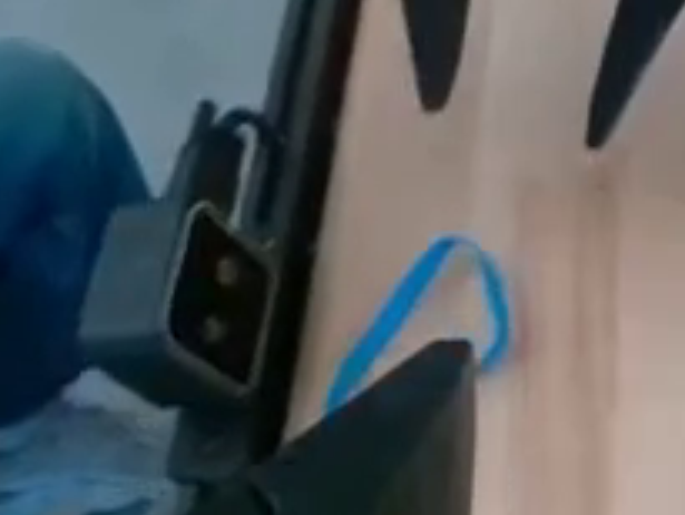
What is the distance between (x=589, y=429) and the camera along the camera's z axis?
0.287 metres

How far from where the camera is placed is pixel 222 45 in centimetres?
164.2

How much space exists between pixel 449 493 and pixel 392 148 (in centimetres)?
27.2

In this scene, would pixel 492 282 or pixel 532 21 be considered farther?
pixel 532 21

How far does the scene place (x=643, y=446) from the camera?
0.279 metres

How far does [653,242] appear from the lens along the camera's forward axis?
0.305 meters

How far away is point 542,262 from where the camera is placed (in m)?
0.316

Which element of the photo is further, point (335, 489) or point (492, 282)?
point (492, 282)

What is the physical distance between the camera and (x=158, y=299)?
0.951ft

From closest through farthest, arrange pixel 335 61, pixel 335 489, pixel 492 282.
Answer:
pixel 335 489 < pixel 492 282 < pixel 335 61

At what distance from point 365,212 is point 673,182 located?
0.322ft

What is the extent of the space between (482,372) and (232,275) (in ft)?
0.244

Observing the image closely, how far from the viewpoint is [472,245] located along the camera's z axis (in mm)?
328

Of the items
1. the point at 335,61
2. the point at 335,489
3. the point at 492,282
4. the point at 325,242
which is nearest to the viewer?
the point at 335,489

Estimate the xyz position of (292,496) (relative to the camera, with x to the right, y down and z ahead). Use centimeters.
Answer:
(-0.3, 1.6, 7.4)

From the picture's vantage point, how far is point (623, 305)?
11.78 inches

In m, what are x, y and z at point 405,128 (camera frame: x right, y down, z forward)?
(0.022, -0.042, 0.360)

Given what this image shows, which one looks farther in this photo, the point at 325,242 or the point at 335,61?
the point at 335,61

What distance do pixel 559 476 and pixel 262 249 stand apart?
0.355 feet

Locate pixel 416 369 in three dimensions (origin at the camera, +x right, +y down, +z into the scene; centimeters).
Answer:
(0.7, 1.0, 9.9)

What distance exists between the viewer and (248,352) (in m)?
0.318

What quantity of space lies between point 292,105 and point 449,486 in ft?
0.974

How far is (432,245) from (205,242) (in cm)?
6.9
